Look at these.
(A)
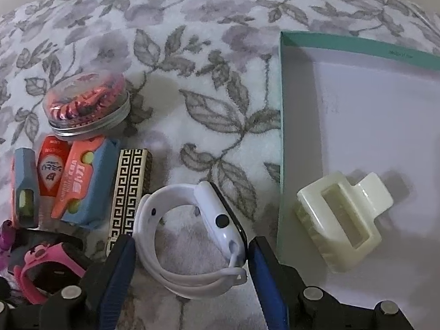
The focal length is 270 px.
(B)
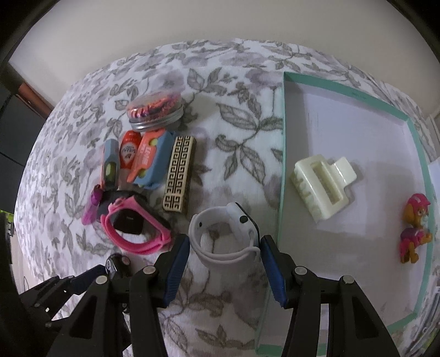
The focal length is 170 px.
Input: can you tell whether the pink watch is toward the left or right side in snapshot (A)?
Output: left
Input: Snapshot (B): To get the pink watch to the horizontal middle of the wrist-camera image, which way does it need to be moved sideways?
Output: right
